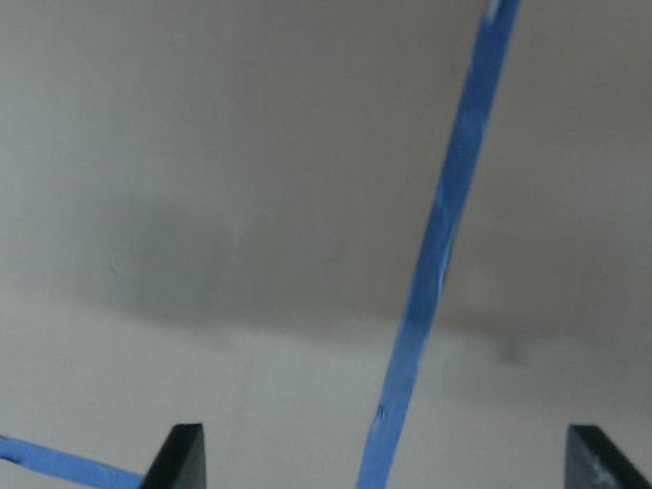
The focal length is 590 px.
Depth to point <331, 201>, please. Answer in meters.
0.208 meters.
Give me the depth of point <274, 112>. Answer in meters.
0.205 meters.
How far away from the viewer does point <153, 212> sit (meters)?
0.214 meters.
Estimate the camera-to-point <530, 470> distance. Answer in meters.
0.218 meters.
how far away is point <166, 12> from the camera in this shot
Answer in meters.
0.203 meters.
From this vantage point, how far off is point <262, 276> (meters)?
0.215 meters.
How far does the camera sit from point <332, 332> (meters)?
0.215 meters.
